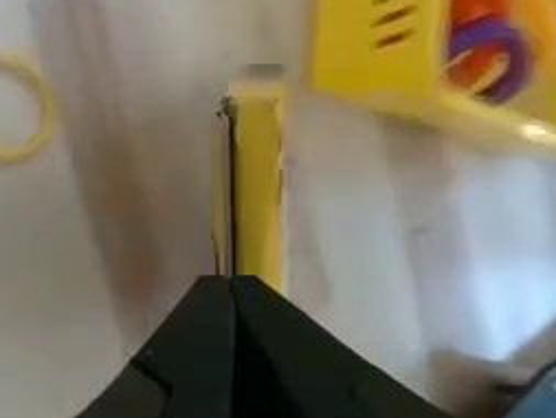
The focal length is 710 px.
Check: the spot at pixel (168, 128) nearer than 10 inches to camera? (yes/no)
Yes
Check: the spot at pixel (499, 223) nearer than 30 inches to camera? (yes/no)
Yes
Check: the spot at pixel (143, 1) nearer than 3 inches to camera? (yes/no)
No
Check: the spot at pixel (99, 317) nearer than 4 inches to camera? (yes/no)
No
Check: the spot at pixel (357, 93) nearer than 14 inches to camera? (yes/no)
Yes
Check: the spot at pixel (280, 388) nearer than 6 inches to camera? (yes/no)
Yes
Is the spot at pixel (405, 335) less than 4.9 inches away from where the picture was taken? (yes/no)
No
